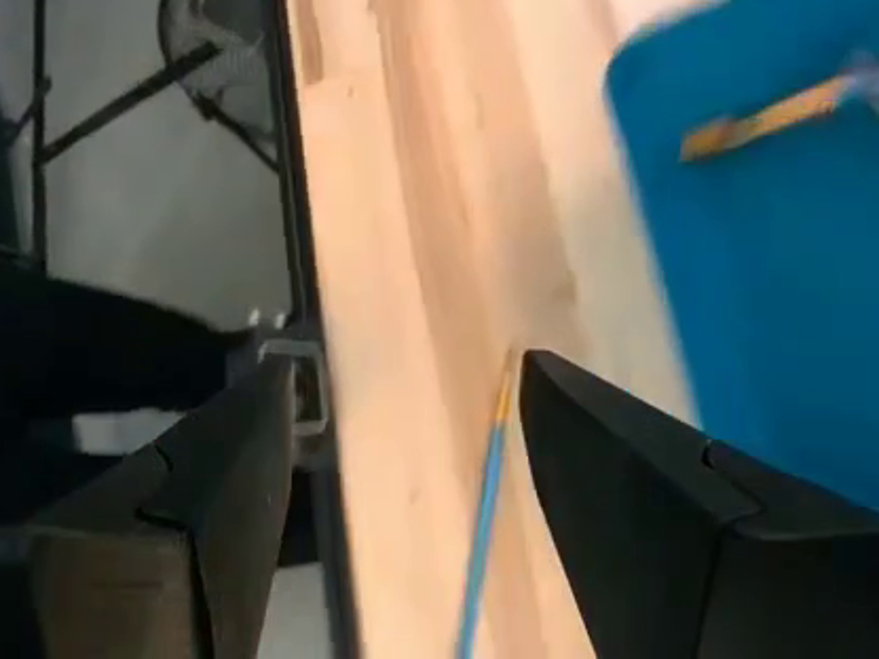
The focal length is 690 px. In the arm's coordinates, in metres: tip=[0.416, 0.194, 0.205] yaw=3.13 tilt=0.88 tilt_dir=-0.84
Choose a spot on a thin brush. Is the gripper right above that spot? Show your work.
Thin brush: at (482, 545)
Spot straight below the gripper: (722, 420)
Gap right in the picture ≈ -0.104 m
Gap up in the picture ≈ -0.054 m
Picture right, in the arm's axes = (cos(yaw), sin(yaw)) = (cos(3.13), sin(3.13)) = (-1.000, 0.012)
Picture up, in the arm's axes = (-sin(yaw), cos(yaw)) = (-0.012, -1.000)
Move = gap right × picture right + gap up × picture up = -0.104 × (-1.000, 0.012) + (-0.054) × (-0.012, -1.000) = (0.105, 0.053) m
Goal = tip + move = (0.416, 0.194) + (0.105, 0.053) = (0.521, 0.247) m
Length of the move = √(0.105² + 0.053²) = 0.118 m
Lined up (within 0.02 m)? 0.118 ≥ 0.02, so no
